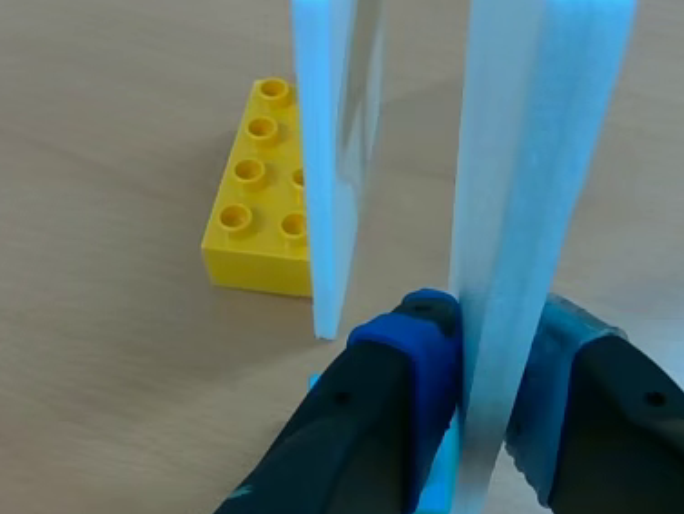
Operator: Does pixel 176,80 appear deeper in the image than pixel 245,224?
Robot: Yes
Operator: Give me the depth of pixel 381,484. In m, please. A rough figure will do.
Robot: Approx. 0.09 metres
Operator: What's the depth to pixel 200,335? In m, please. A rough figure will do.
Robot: Approx. 0.19 metres
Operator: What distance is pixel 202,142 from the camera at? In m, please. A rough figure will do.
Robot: Approx. 0.23 metres
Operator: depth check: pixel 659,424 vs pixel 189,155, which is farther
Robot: Pixel 189,155
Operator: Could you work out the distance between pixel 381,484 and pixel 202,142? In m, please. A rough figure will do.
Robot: Approx. 0.16 metres
